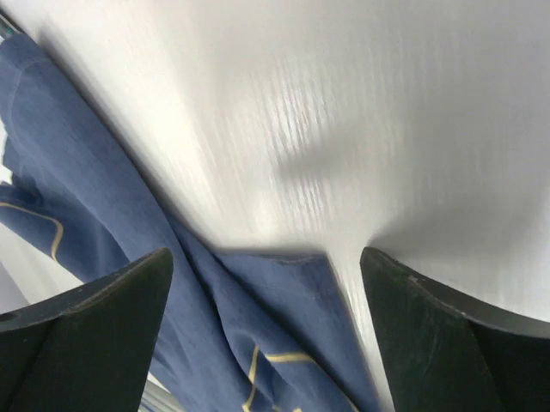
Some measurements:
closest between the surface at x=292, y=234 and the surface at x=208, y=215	The surface at x=292, y=234.
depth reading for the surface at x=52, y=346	6.8 centimeters.
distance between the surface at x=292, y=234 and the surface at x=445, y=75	9.4 centimeters.
